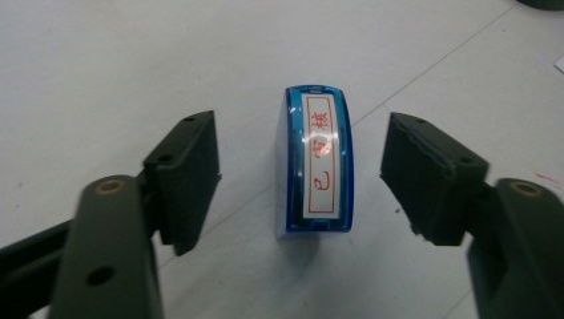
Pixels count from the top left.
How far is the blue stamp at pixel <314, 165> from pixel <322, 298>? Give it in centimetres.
Approx. 7.2 centimetres.
